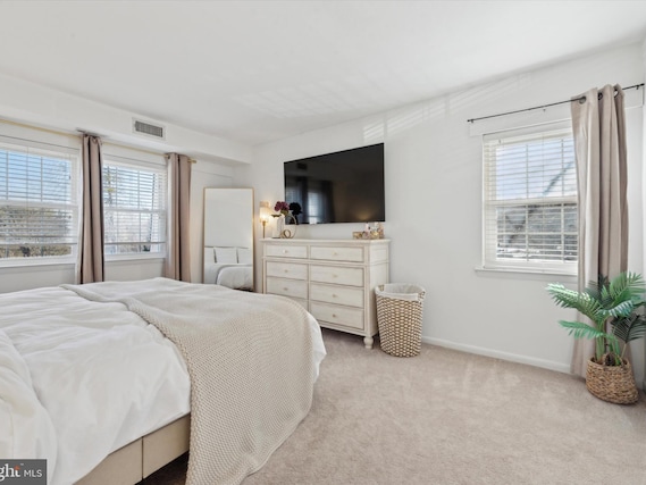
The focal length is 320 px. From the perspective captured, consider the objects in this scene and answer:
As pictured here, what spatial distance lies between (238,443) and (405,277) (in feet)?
7.58

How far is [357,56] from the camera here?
238 centimetres

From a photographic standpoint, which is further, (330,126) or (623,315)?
(330,126)

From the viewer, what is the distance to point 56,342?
1.30 meters

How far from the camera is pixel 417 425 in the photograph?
181 cm

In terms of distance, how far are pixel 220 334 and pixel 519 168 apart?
272 centimetres

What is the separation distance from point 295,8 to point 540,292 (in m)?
2.76

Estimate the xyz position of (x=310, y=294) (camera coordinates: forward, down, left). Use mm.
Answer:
(3496, 577, 133)

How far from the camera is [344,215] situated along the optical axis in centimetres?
364

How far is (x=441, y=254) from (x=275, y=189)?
2462mm

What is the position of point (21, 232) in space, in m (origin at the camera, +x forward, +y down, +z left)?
(3.17, -0.10, 2.95)

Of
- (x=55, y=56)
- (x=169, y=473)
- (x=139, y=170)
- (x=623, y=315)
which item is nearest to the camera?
(x=169, y=473)

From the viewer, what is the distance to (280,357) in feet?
5.79

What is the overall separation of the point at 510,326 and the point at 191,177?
4.19 metres

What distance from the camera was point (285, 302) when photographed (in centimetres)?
205

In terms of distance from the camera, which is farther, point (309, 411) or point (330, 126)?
point (330, 126)

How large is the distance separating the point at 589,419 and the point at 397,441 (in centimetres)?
118

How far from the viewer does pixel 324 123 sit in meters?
3.76

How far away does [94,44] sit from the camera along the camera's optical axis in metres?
2.25

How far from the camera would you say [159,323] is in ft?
5.00

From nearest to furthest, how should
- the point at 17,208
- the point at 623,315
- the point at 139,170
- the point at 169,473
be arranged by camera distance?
the point at 169,473 → the point at 623,315 → the point at 17,208 → the point at 139,170

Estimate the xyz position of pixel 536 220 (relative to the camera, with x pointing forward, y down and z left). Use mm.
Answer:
(2637, -184, -1822)

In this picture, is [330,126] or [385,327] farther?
[330,126]
